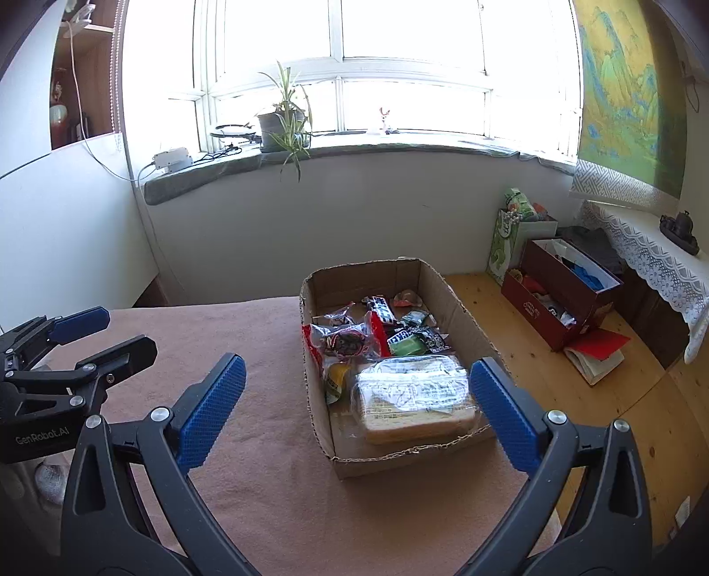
### How far from the camera would you say the spot at (161, 283) is, in m?
0.814

### The spot at (522, 141): more than 2.5 meters from the lens or not? Write 1 for yes and 0 for no.
0

### In this picture, how far from the camera is the spot at (157, 202), in m?
0.664

### What's the camera depth reading for the spot at (268, 118), in m?
0.620

### Does the gap between the lens and the spot at (398, 210) exceed 0.5 meters? Write 1 for yes and 0 for no.
1

